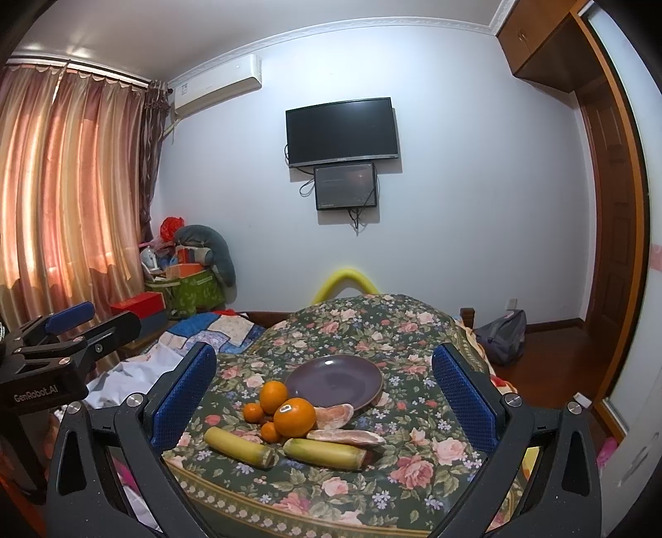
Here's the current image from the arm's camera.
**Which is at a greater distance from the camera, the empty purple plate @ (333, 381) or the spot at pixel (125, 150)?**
The spot at pixel (125, 150)

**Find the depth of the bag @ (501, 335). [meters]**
1.25 meters

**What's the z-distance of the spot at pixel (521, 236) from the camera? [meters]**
1.41 meters

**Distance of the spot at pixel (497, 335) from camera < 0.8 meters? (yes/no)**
No

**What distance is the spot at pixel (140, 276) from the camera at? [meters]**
1.60 meters

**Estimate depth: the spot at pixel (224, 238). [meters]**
1.91 meters

